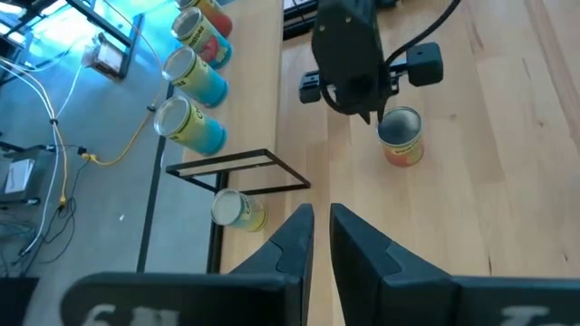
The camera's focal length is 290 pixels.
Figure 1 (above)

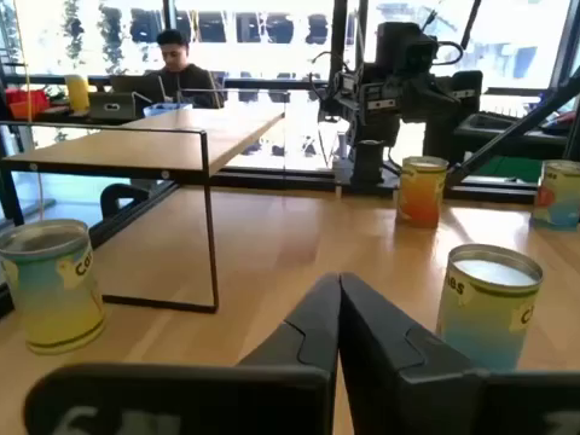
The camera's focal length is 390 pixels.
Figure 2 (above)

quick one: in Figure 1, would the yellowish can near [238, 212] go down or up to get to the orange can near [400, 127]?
Up
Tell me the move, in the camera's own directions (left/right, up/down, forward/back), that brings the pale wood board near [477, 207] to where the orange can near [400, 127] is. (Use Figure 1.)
Left 12.4 cm, up 12.2 cm, back 0.7 cm
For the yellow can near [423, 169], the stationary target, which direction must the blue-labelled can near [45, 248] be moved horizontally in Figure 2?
Right
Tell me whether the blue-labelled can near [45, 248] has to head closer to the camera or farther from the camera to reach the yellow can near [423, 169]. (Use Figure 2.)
Farther
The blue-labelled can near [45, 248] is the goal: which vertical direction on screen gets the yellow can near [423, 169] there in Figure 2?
Down
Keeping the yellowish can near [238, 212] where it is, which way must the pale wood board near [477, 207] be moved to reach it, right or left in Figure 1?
Left
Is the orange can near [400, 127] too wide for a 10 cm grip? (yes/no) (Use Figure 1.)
No
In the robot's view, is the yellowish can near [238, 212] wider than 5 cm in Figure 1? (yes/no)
Yes
